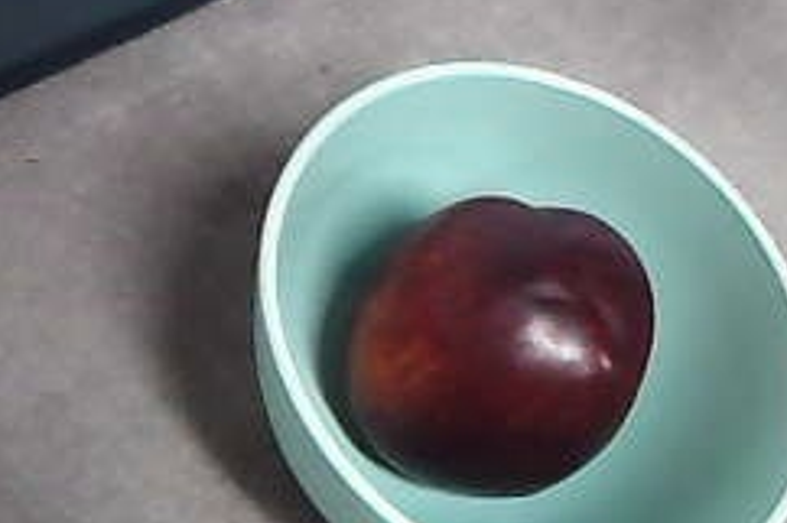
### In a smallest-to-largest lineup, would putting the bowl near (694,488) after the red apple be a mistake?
no

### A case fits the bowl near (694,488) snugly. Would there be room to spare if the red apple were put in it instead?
yes

